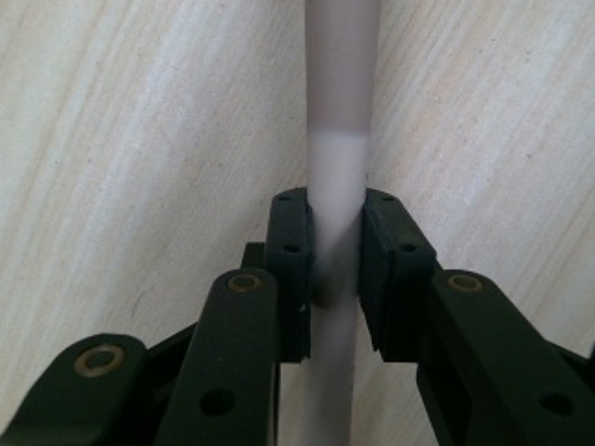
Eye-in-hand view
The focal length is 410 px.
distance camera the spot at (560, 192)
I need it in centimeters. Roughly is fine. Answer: 12 cm
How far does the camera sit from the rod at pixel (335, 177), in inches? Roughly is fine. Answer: 3 in
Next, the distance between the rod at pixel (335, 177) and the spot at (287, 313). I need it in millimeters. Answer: 30 mm
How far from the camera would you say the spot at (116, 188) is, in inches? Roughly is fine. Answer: 5 in
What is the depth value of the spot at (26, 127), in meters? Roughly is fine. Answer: 0.12 m
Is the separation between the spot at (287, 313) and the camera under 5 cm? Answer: no
